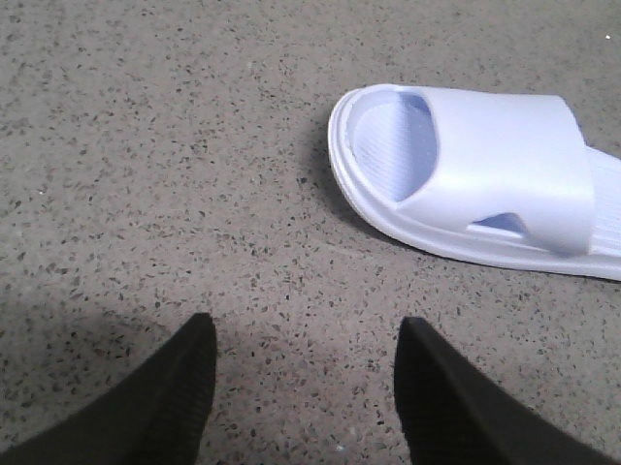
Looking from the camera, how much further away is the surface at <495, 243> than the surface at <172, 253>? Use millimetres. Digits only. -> 40
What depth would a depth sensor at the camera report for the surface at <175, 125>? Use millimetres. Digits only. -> 229
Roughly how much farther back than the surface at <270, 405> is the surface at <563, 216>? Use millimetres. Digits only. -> 35
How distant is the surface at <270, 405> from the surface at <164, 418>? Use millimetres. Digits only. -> 120
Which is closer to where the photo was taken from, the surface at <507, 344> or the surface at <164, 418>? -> surface at <164, 418>
